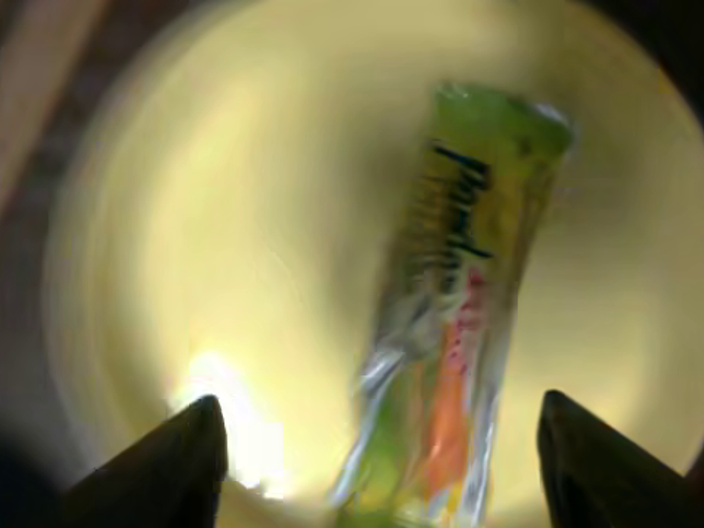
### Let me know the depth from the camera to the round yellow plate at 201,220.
6 inches

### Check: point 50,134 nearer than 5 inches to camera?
no

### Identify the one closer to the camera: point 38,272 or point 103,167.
point 103,167

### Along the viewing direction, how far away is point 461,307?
5 inches

